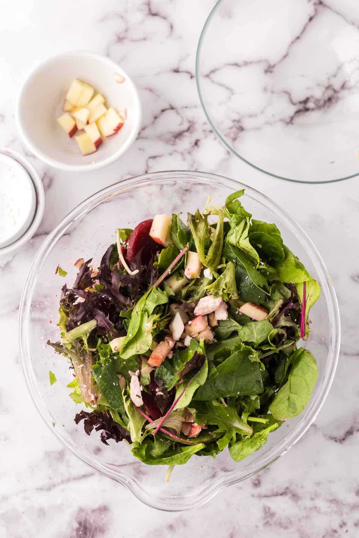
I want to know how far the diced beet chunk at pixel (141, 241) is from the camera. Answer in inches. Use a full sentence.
The depth of the diced beet chunk at pixel (141, 241) is 20.0 inches.
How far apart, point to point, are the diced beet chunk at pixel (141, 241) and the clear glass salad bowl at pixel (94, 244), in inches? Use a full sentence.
The 3D distance between the diced beet chunk at pixel (141, 241) and the clear glass salad bowl at pixel (94, 244) comes to 2.4 inches.
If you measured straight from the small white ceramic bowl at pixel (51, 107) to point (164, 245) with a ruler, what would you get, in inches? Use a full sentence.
The direct distance between the small white ceramic bowl at pixel (51, 107) and point (164, 245) works out to 6.9 inches.
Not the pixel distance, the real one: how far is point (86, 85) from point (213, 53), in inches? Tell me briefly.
The distance of point (86, 85) from point (213, 53) is about 4.2 inches.
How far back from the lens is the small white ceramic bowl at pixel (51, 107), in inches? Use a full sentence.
Seen from the camera, the small white ceramic bowl at pixel (51, 107) lies at a depth of 23.3 inches.
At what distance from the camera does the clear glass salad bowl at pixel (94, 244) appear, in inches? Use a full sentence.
Looking through the camera, the clear glass salad bowl at pixel (94, 244) is about 21.9 inches away.
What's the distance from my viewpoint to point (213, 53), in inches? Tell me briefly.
The depth of point (213, 53) is 22.8 inches.
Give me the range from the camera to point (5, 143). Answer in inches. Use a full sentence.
Relative to the camera, point (5, 143) sits at a depth of 23.3 inches.
